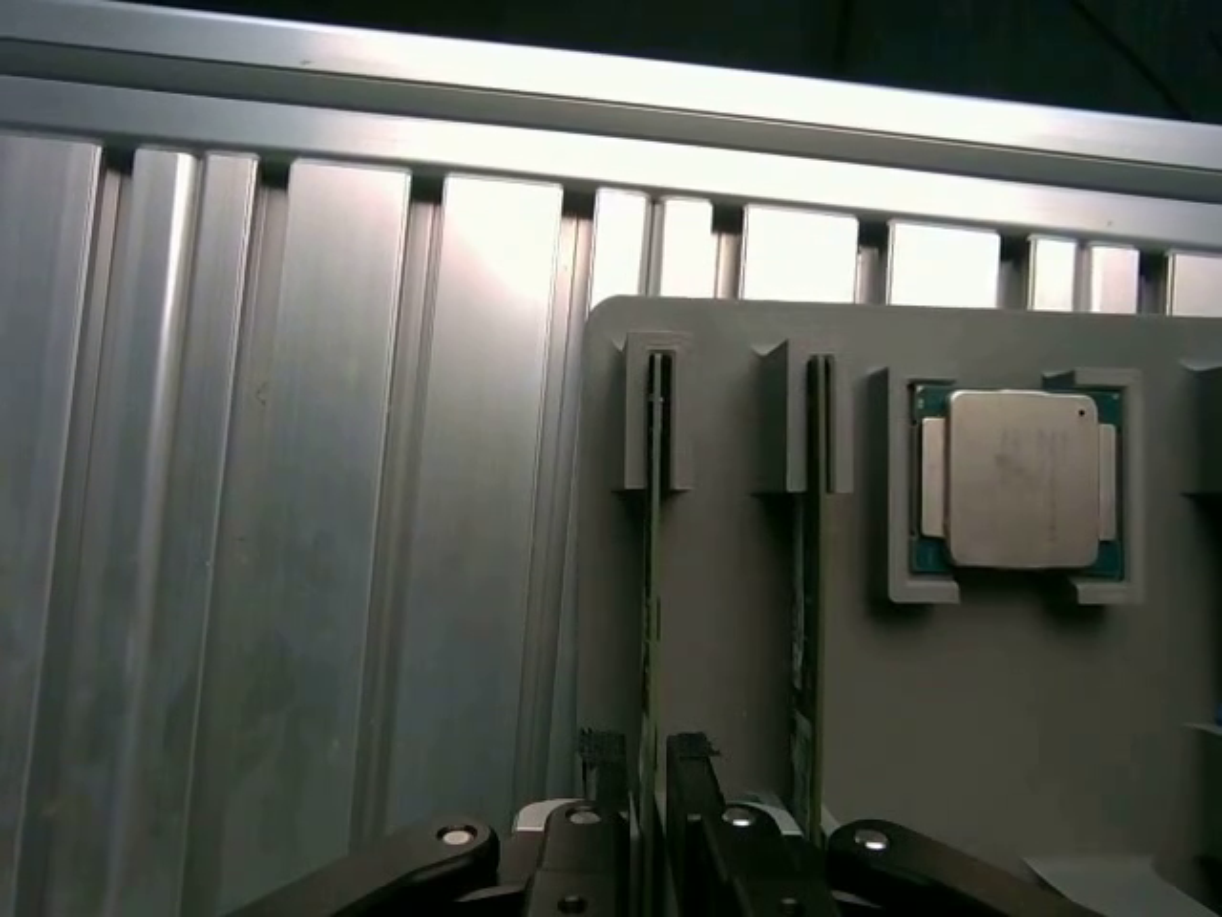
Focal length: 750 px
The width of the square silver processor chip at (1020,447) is 3.8 cm.
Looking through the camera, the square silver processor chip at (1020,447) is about 17.9 cm away.
